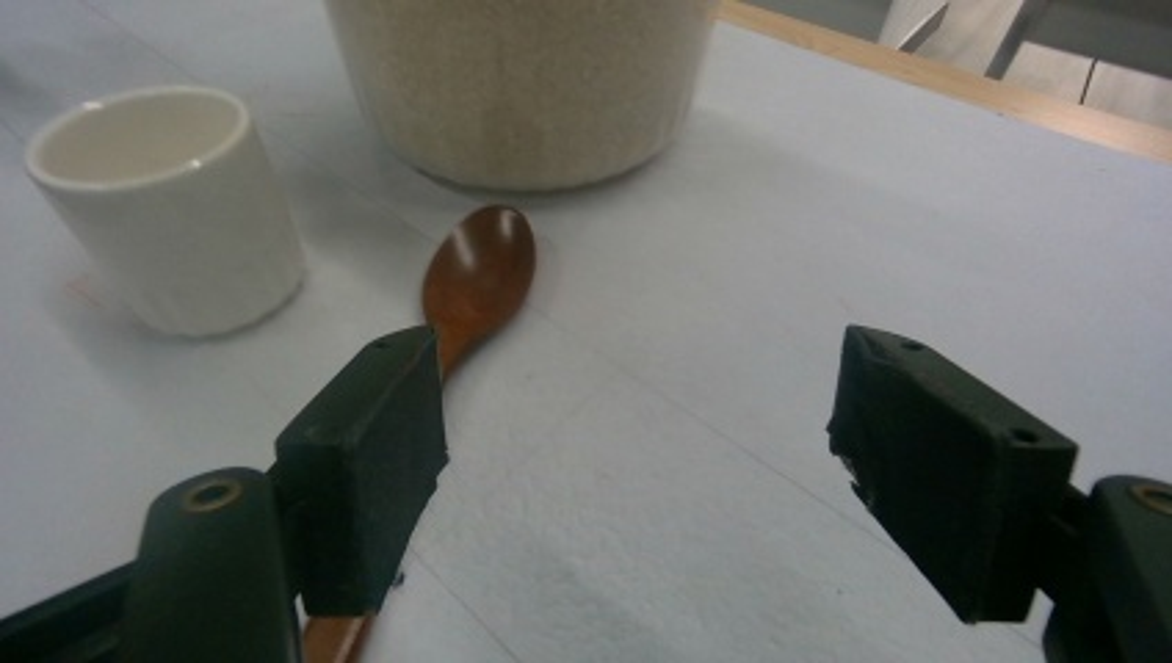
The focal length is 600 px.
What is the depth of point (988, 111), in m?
0.349
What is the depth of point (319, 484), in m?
0.067
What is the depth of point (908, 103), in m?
0.355
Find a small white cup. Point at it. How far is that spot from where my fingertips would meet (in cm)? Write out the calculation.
Where the fingertips would meet: at (632, 365), depth ≈ 11.2 cm
Small white cup: at (169, 172), depth ≈ 17.4 cm
Forward = object depth - fingertip depth = 17.4 - 11.2 = 6.2 cm
Right of the fingertips ≈ -13.0 cm
Down from the fingertips ≈ -5.3 cm
Straight-line distance = √(forward² + right² + down²) = √(6.2² + (-13.0)² + (-5.3)²) = 15.3 cm
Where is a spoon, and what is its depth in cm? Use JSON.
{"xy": [476, 280], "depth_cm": 23.0}
